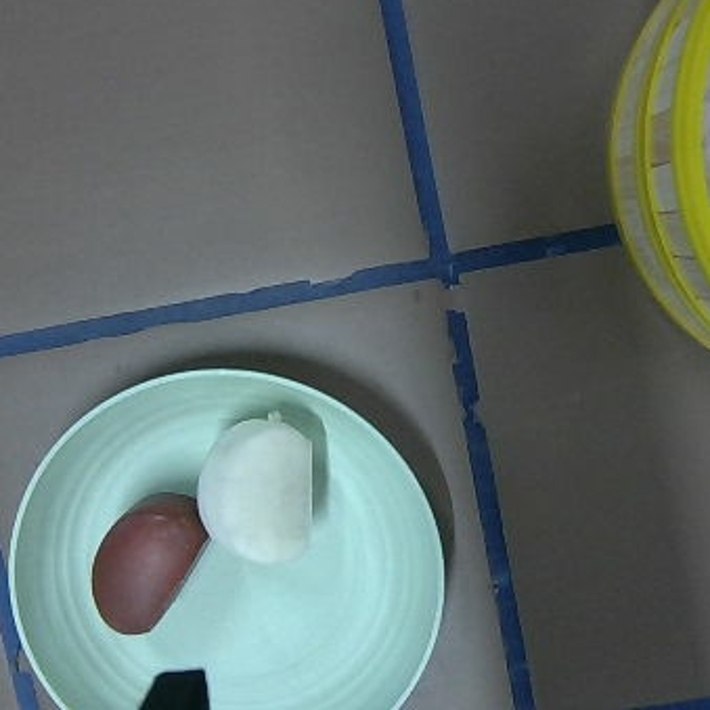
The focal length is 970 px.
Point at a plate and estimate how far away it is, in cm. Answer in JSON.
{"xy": [308, 646], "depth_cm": 47.7}
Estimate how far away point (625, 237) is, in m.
0.442
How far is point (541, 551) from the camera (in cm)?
47.5
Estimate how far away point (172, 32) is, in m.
0.443
